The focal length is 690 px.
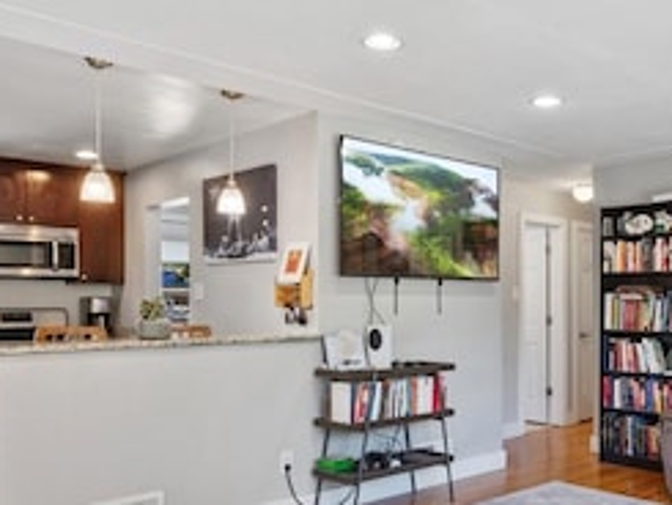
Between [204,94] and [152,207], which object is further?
[152,207]

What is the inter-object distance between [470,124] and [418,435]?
2.15 meters

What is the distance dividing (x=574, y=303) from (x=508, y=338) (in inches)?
50.1

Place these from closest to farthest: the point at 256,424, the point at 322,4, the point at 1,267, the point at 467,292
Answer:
the point at 322,4, the point at 256,424, the point at 467,292, the point at 1,267

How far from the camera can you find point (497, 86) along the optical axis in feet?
12.3

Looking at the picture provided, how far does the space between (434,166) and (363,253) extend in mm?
881

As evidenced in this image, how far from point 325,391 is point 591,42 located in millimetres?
2543

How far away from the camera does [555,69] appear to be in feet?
11.2

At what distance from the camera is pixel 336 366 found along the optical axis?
4.26 meters

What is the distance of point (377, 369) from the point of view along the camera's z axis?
14.0ft

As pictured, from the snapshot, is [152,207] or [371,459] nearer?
[371,459]

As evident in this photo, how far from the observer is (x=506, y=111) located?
165 inches

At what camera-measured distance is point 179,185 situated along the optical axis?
5.80 metres

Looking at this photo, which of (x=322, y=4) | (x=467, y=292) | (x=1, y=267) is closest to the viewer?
(x=322, y=4)

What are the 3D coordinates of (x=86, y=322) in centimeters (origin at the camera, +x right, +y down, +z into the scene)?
(-208, 64, 648)

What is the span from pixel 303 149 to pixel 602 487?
3.03 metres

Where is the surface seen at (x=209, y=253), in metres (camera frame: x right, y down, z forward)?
(-0.86, 0.03, 5.32)

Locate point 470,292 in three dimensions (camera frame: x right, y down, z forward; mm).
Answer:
(1040, 308, 5067)

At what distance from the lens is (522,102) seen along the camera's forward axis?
401 centimetres

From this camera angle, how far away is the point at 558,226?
6.91 metres

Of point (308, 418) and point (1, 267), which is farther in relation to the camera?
point (1, 267)

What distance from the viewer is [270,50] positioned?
3.40m

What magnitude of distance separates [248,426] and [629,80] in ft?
9.32
